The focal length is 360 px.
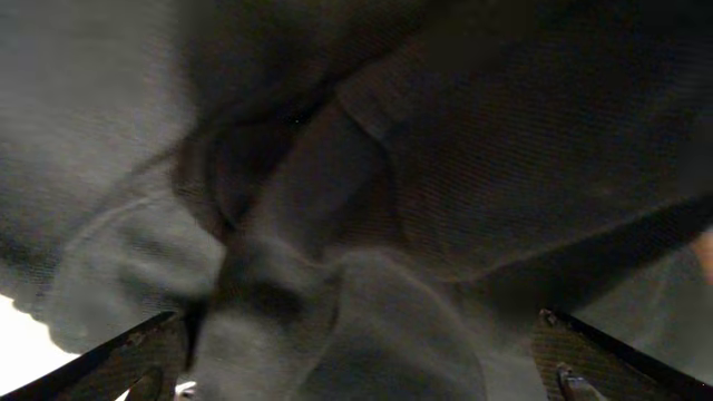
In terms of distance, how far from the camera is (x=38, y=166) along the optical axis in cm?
10.3

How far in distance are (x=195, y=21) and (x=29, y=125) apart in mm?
57

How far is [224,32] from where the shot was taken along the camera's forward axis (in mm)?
84

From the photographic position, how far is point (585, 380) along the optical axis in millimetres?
76

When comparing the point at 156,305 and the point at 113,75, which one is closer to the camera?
the point at 113,75

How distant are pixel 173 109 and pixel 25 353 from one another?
13.3 cm

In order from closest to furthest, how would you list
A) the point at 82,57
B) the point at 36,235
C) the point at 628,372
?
1. the point at 628,372
2. the point at 82,57
3. the point at 36,235

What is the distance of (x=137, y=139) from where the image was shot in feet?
0.328

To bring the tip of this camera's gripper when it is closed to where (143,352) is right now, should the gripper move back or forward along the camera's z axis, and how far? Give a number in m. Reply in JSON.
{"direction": "back", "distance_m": 0.019}

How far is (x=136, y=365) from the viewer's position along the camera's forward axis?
7.4cm

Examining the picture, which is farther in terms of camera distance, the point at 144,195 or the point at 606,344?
the point at 144,195

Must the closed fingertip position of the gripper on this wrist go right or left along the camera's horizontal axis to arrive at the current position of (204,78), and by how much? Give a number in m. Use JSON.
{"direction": "left", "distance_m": 0.038}

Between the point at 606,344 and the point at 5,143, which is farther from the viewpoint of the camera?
the point at 5,143

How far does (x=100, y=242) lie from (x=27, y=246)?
0.084 feet

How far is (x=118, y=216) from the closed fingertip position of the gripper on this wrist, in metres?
0.080

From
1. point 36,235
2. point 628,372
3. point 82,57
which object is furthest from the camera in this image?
point 36,235

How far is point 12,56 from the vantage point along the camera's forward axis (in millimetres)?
87

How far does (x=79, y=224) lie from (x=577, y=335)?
0.468 ft

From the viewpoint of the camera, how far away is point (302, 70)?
3.46 inches

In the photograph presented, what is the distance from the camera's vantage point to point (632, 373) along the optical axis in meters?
0.064

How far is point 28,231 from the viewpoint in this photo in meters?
0.114

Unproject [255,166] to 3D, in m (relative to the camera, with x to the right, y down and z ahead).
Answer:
(-0.027, -0.009, 0.095)

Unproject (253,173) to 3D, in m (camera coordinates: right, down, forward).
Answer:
(-0.028, -0.007, 0.096)

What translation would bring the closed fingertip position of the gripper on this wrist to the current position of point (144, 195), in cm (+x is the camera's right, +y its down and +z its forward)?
(-6.3, -3.5, 1.2)

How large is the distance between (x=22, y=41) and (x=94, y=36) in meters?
0.017

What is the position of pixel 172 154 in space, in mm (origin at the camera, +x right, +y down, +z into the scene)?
(-53, -13, 102)

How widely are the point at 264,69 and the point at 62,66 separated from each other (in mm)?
50
